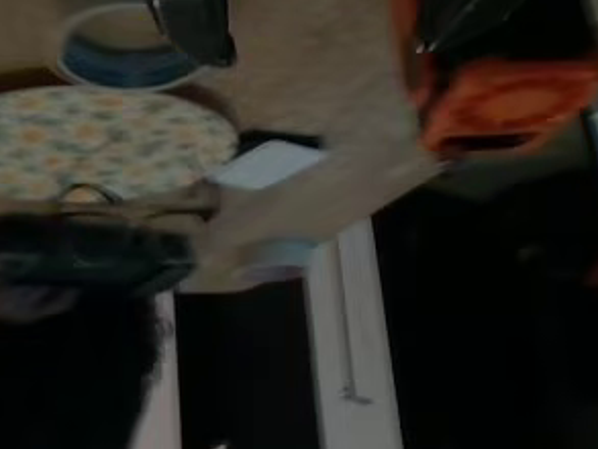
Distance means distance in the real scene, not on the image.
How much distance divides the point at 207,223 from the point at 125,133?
22.9cm

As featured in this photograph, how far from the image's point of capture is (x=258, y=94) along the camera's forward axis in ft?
1.578

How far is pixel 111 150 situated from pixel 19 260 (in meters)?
0.187

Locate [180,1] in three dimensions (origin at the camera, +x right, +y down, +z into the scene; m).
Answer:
(-0.013, -0.024, 0.086)

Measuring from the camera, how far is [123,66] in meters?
0.406

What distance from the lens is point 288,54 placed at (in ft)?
1.423

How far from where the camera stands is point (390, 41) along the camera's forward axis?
1.423ft

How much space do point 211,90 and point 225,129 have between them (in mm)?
40

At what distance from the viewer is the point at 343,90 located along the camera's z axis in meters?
0.489

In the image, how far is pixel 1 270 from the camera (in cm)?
66.9

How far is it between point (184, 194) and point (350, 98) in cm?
18.9

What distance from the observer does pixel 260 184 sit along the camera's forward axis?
626 mm

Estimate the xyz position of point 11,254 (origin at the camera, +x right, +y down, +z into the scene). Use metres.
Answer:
(-0.230, 0.022, 0.638)

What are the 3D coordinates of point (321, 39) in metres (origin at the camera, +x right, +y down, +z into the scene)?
(0.010, -0.097, 0.421)

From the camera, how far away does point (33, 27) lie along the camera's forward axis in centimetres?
37.5

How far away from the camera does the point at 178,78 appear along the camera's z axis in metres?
0.406

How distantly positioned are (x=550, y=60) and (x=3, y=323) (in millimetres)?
648
